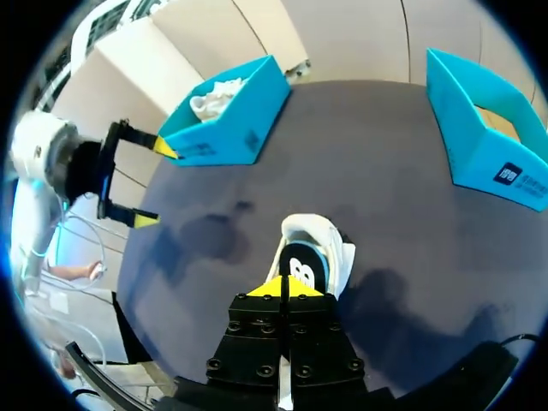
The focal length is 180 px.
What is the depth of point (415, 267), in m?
0.20
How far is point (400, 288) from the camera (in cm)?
19.9
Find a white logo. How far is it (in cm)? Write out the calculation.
Position in the image: (301, 271)
Opposite edges: (289, 263), (315, 280)
Size in pixels = √((315 − 289)² + (280 − 263)²) = 31 px
True size ≈ 3.2 cm
Depth = focal length × true size / size in pixels = 180 × 3.2 / 31 = 18.6 cm
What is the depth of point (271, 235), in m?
0.31
